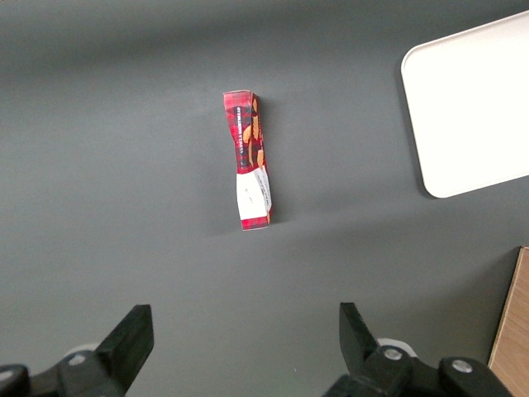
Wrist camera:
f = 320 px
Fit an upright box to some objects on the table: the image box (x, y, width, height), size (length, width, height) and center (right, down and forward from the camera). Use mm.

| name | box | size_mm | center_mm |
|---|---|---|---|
| red snack package | [224, 90, 48, 140] | [205, 50, 106] | [-22, -63, 529] |

